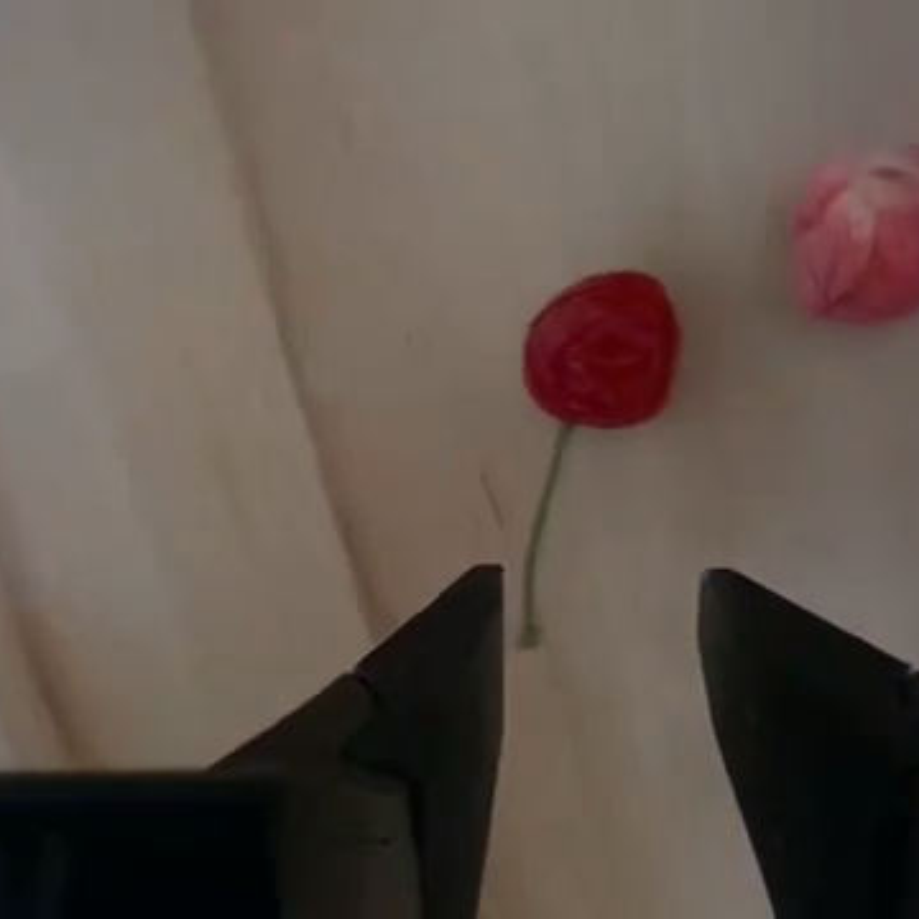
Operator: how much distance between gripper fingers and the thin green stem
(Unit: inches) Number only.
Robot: 1.7
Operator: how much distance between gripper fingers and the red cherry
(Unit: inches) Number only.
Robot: 1.6
